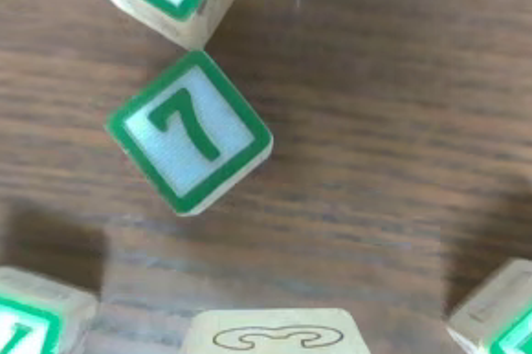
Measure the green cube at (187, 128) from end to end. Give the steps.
True span ~ 3.1 cm
Edge pixels: (150, 83), (233, 184)
Span in the image = sqrt((233 - 150)**2 + (184 - 83)**2) = 131 px
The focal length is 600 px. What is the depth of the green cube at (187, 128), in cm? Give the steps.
Depth = focal length * true span / span in the image = 600 * 3.1 / 131 = 14.2 cm
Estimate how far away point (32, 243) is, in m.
0.172
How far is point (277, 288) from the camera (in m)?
0.173
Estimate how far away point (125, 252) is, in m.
0.173
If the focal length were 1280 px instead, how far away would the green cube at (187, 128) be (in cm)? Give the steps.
Depth = focal length * true span / span in the image = 1280 * 3.1 / 131 = 30.3 cm
